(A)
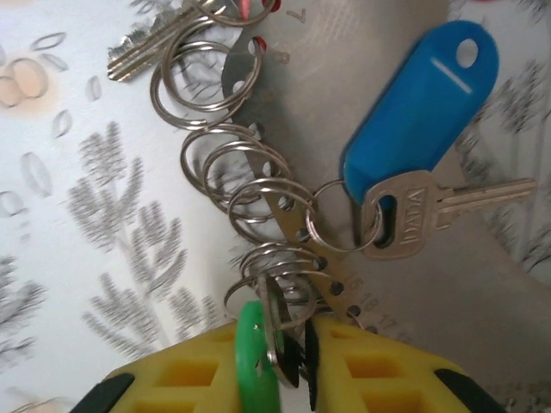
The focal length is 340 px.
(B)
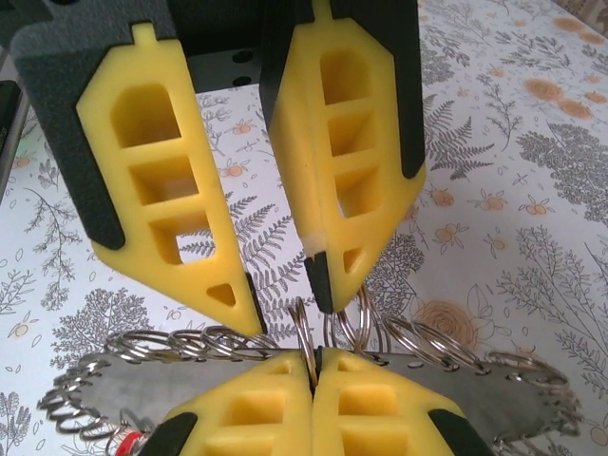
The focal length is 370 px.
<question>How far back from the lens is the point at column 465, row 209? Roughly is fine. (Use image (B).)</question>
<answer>31 centimetres</answer>
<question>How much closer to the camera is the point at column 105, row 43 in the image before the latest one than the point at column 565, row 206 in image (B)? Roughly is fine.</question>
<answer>23 centimetres</answer>
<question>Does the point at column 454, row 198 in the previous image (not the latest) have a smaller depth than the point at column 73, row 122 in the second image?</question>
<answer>no</answer>
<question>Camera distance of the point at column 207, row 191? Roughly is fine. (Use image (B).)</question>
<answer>7 centimetres</answer>
